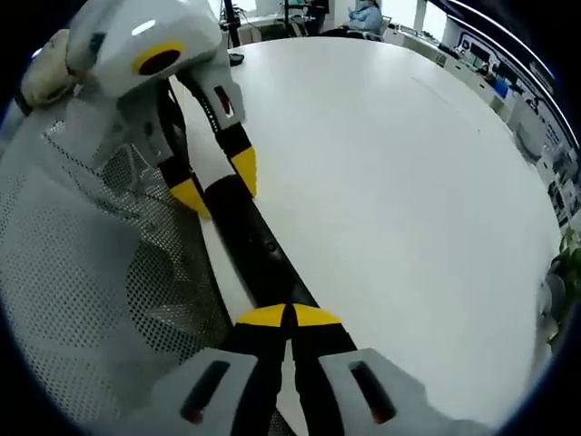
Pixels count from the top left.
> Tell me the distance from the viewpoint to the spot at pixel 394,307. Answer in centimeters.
Its depth is about 13.3 cm.
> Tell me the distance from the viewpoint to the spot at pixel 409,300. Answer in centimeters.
Its depth is about 13.4 cm.
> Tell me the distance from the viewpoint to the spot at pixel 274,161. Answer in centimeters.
Its depth is about 20.3 cm.
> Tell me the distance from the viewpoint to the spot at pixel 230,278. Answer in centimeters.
Its depth is about 14.8 cm.
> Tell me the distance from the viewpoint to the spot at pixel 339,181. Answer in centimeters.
Its depth is about 18.9 cm.
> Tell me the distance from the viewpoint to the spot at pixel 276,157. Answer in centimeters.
Its depth is about 20.5 cm.
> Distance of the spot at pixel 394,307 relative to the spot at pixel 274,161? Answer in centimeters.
Roughly 18.9 cm in a straight line.
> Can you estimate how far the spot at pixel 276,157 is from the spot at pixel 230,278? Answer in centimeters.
My estimate is 13.5 cm.
